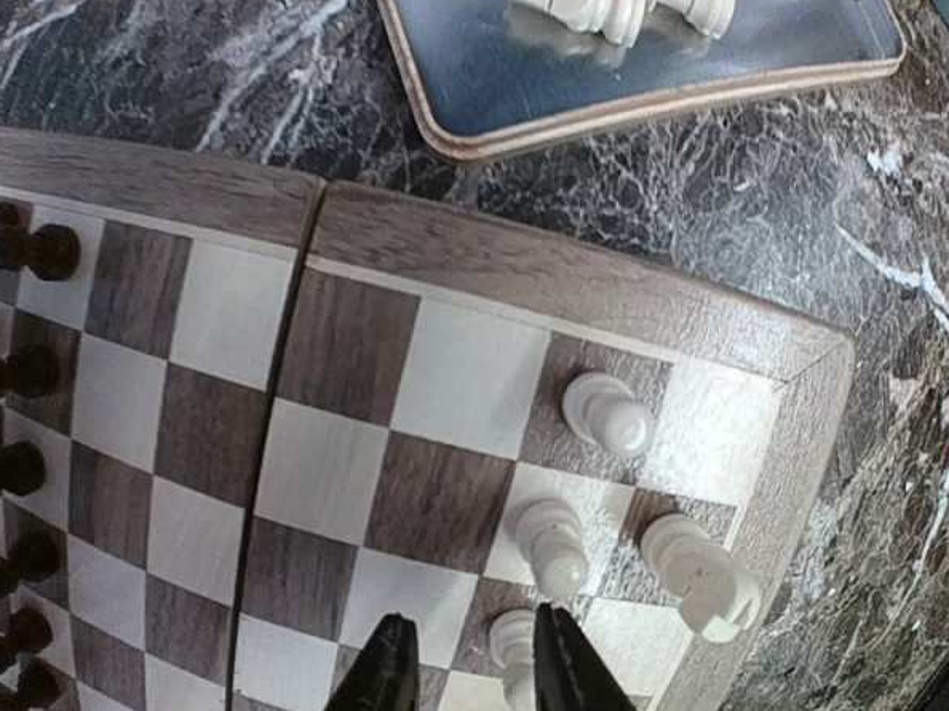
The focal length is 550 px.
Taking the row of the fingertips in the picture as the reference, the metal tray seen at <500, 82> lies above it.
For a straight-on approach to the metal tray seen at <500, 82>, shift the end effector 0.7 centimetres to the right and 9.6 centimetres up.
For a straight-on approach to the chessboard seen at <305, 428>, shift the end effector 3.9 centimetres to the left and 1.9 centimetres up.
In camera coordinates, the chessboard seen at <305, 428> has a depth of 12.3 centimetres.
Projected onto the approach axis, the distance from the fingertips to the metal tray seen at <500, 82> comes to 9.6 centimetres.
